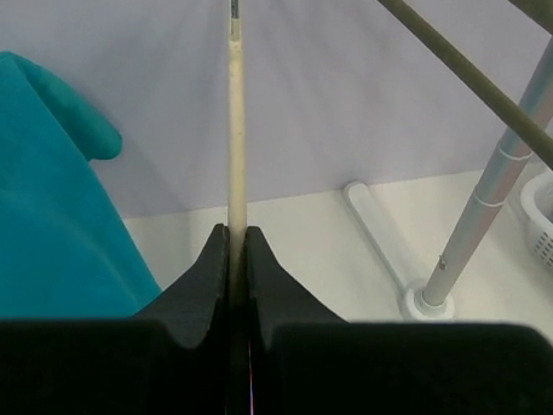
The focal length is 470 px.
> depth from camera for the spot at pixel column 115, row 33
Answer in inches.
That's 16.2 in.
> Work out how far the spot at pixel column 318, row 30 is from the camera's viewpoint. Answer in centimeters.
About 44.6 cm.
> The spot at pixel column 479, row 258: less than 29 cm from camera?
No
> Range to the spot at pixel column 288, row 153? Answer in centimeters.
59.4 cm.
